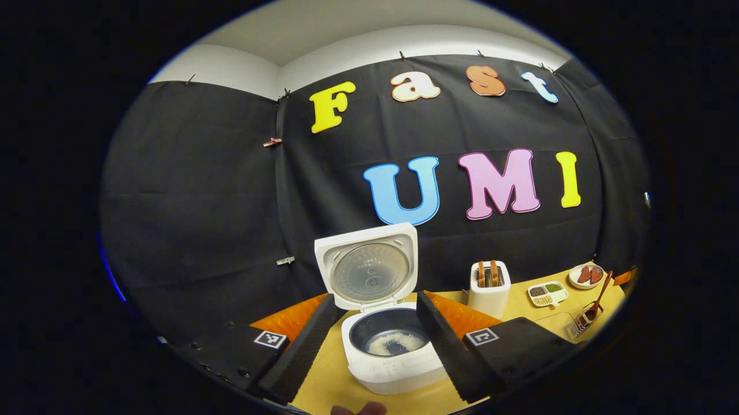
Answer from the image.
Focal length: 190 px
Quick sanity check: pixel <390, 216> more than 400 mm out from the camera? Yep
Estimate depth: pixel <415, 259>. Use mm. ~440 mm
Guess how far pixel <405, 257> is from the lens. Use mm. ~437 mm
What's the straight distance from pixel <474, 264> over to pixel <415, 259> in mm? ~309 mm
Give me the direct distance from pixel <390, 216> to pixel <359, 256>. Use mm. ~414 mm
